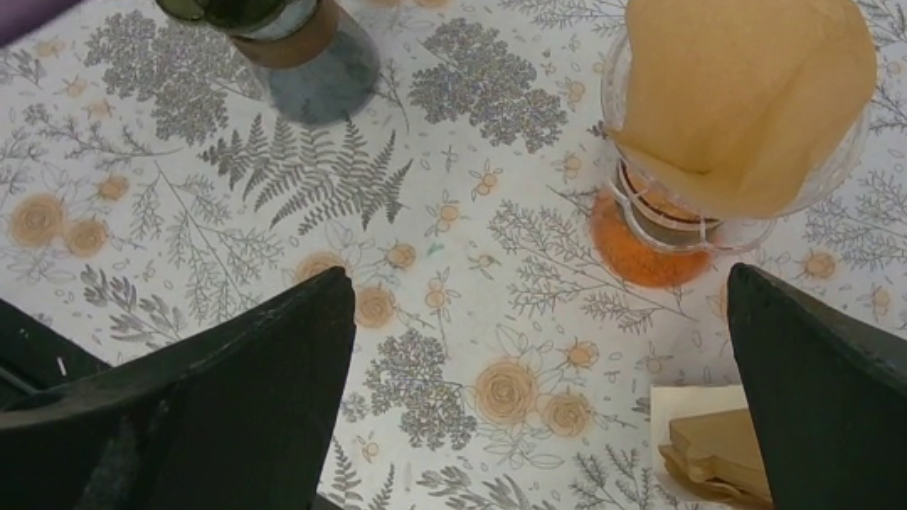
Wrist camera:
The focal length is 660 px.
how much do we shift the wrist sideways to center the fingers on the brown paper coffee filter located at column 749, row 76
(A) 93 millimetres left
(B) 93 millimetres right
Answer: B
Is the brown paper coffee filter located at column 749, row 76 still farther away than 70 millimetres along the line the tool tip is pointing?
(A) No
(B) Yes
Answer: B
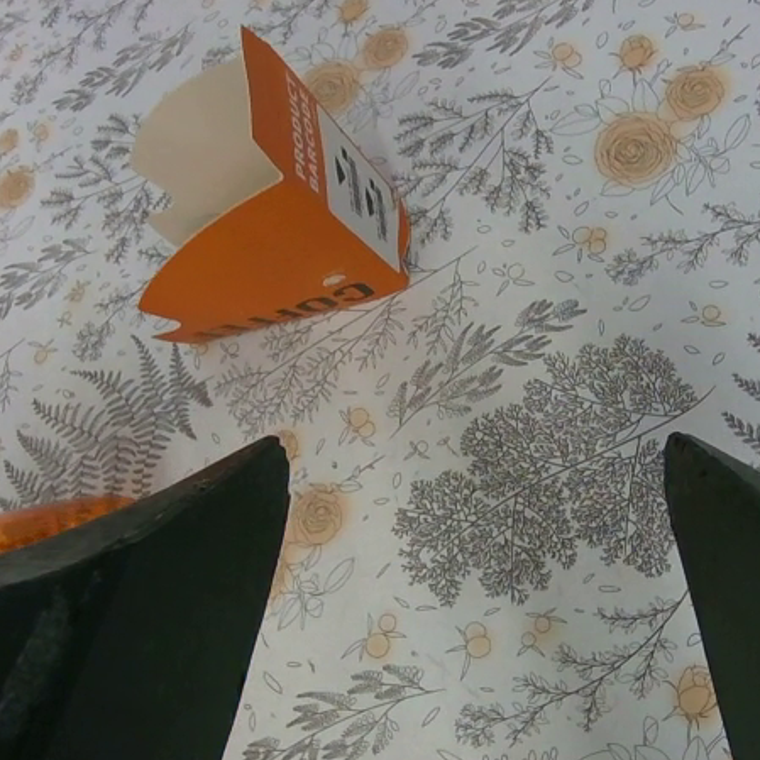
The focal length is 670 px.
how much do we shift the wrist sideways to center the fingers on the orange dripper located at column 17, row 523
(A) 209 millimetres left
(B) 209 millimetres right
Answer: A
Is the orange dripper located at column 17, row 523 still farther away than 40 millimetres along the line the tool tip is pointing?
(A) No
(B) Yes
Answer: B
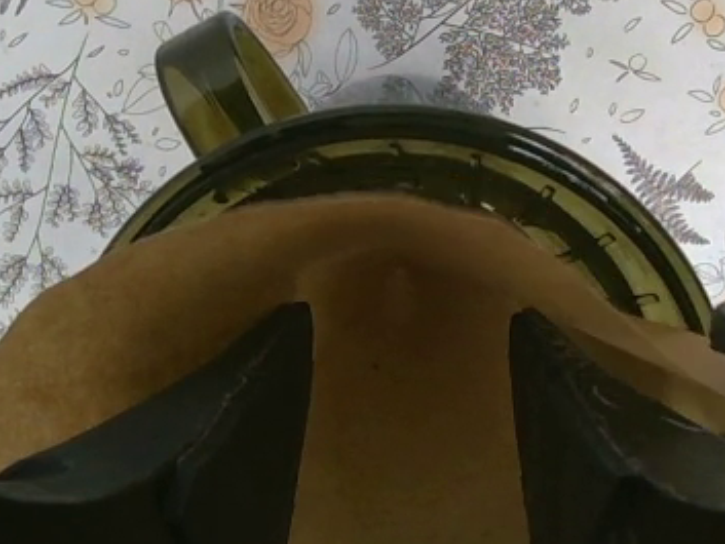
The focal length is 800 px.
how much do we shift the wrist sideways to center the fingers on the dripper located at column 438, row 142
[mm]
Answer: 5 millimetres right
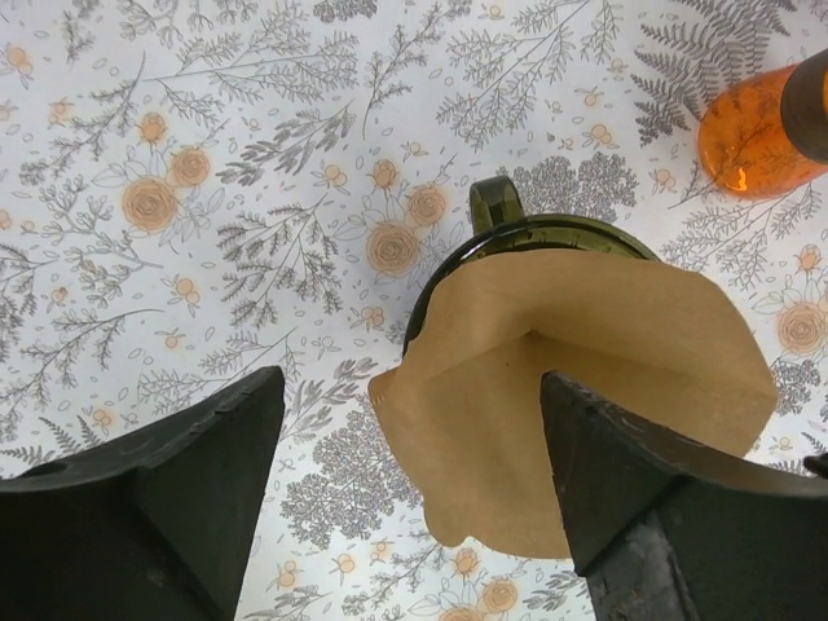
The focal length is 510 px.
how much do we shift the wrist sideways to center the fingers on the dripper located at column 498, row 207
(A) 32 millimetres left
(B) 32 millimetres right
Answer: B
